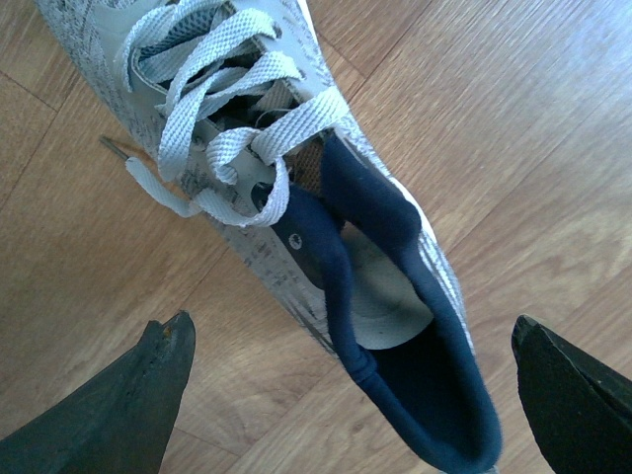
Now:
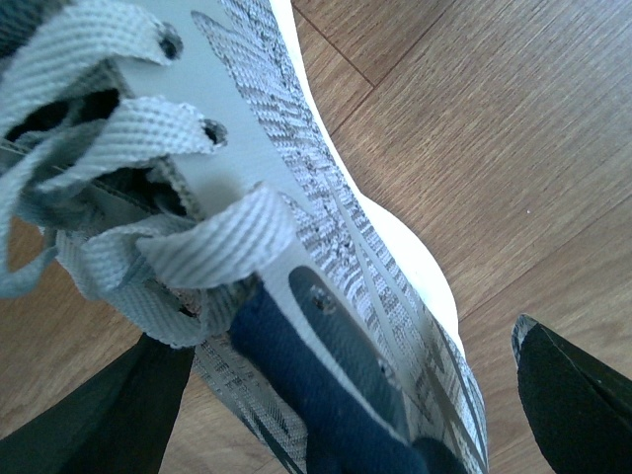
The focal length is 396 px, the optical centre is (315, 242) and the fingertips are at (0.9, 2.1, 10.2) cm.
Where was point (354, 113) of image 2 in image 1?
[353, 97]
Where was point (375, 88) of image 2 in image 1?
[367, 79]
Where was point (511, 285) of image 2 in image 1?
[476, 228]
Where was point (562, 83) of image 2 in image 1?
[493, 72]
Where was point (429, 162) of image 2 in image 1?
[407, 132]
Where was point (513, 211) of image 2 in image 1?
[471, 167]
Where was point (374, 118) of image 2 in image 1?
[367, 100]
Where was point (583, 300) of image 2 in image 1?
[531, 238]
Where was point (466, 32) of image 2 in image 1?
[426, 39]
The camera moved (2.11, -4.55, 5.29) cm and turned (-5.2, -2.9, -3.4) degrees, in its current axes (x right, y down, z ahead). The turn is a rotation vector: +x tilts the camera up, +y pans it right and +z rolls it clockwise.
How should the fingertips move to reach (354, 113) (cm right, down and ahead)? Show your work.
Match in image 1: (353, 97)
Lens distortion: small
Corrected for the turn = (353, 97) rotated by (5.2, 2.9, 3.4) degrees = (385, 57)
Shift in y = 57 - 113 = -56 px
Pixels from centre = 57 - 242 = -185 px
Depth = (focal length * move down - pixels from centre * move ahead) / shift = (396 * (-4.55) - (-185) * 5.29) / (-56) = (-1801.8 - (-978.65)) / (-56) = -823.15 / (-56) = 14.7 cm
Right of the camera = (x - centre x) * depth / focal length = (354 - 315) * 14.7 / 396 = 1.4 cm
Down from the camera = (y - centre y) * depth / focal length = (113 - 242) * 14.7 / 396 = -4.8 cm
Offset = (right, down, depth) - fingertips = (1.4, -4.8, 14.7) - (0.9, 2.1, 10.2) = (0.5, -6.9, 4.5) cm
Between the fingers? no
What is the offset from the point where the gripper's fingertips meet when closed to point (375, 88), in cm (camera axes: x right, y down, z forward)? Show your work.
Match in image 1: (367, 79)
Lens distortion: small
Corrected for the turn = (367, 79) rotated by (5.2, 2.9, 3.4) degrees = (401, 38)
Shift in y = 38 - 88 = -50 px
Pixels from centre = 38 - 242 = -204 px
Depth = (focal length * move down - pixels from centre * move ahead) / shift = (396 * (-4.55) - (-204) * 5.29) / (-50) = (-1801.8 - (-1079.16)) / (-50) = -722.64 / (-50) = 14.5 cm
Right of the camera = (x - centre x) * depth / focal length = (375 - 315) * 14.5 / 396 = 2.2 cm
Down from the camera = (y - centre y) * depth / focal length = (88 - 242) * 14.5 / 396 = -5.6 cm
Offset = (right, down, depth) - fingertips = (2.2, -5.6, 14.5) - (0.9, 2.1, 10.2) = (1.3, -7.7, 4.3) cm
Between the fingers? no
